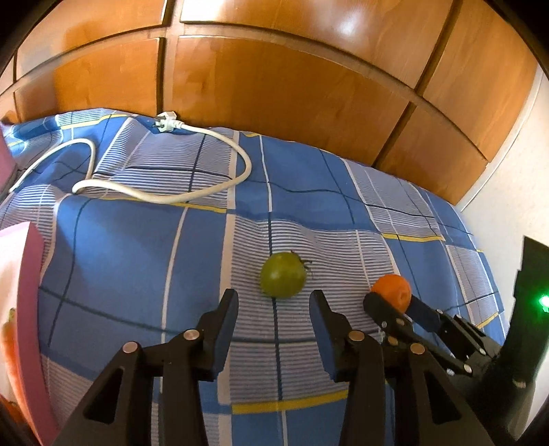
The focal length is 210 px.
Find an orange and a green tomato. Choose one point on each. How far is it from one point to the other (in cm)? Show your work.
Orange: at (393, 287), depth: about 15.0 cm
Green tomato: at (283, 278), depth: about 13.8 cm
Gap across the image: about 9.4 cm
Depth gap = 15.0 - 13.8 = 1.2 cm
Straight-line distance = sqrt(gap across the image^2 + depth gap^2) = sqrt(9.4^2 + 1.2^2) = 9.5 cm
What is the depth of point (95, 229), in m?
0.130
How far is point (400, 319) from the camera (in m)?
0.118
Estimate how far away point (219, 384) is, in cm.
10.6
